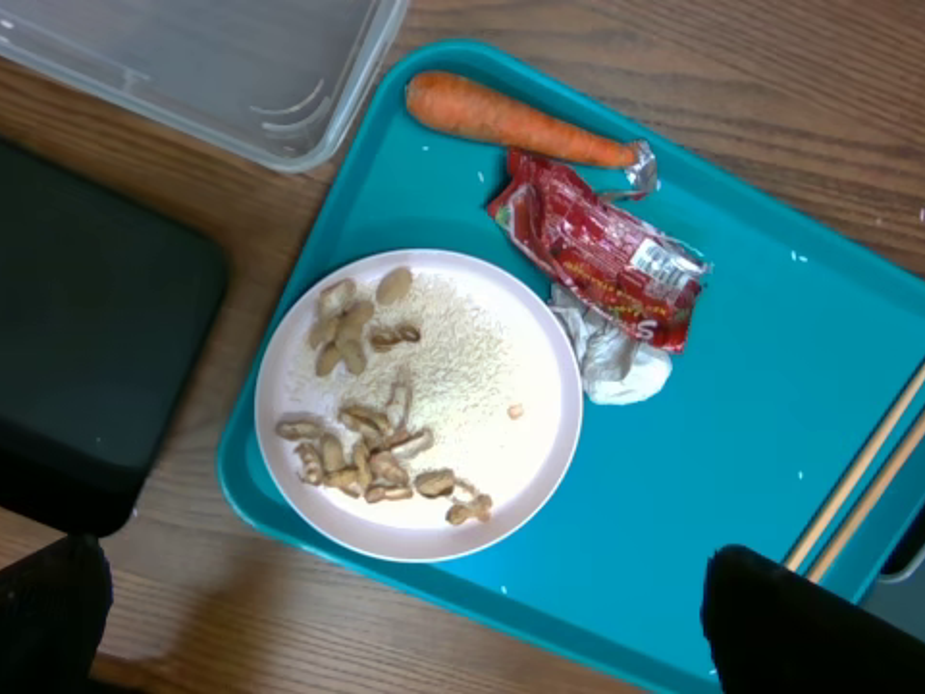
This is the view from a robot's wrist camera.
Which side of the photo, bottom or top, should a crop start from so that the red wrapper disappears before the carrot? bottom
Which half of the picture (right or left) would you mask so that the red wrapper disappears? right
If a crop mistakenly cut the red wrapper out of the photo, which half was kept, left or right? left
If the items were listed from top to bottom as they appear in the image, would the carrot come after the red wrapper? no
